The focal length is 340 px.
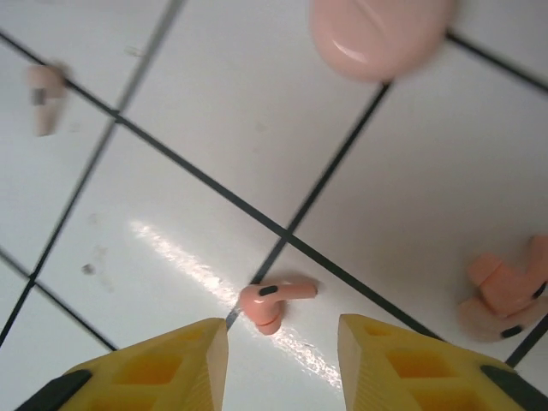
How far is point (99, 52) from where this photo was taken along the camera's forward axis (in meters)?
0.16

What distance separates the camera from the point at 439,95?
129 millimetres

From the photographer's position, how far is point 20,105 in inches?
6.85

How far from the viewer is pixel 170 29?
0.15 meters

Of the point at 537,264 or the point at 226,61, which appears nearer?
the point at 537,264

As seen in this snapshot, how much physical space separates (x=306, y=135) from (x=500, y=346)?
113 mm

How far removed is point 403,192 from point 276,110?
6.2 centimetres

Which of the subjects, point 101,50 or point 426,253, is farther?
point 101,50

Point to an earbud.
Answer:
(274, 300)

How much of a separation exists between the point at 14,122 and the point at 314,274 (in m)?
0.17

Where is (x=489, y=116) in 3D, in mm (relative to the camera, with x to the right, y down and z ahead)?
(81, -35, 126)

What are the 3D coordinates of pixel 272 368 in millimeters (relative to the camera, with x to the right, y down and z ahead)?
(0, 72, 152)

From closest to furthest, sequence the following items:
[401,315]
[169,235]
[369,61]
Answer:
[369,61] < [401,315] < [169,235]

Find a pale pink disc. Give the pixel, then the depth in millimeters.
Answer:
(378, 34), 114 millimeters

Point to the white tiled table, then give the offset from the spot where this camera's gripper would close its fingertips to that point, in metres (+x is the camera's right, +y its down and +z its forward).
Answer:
(214,128), offset (-0.028, -0.070, 0.058)

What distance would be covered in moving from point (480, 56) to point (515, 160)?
1.61 inches

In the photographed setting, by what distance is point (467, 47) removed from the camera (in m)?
0.13

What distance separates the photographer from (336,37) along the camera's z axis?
11.8cm

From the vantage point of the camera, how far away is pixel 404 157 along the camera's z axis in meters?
0.13

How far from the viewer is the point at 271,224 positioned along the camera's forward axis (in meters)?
0.15
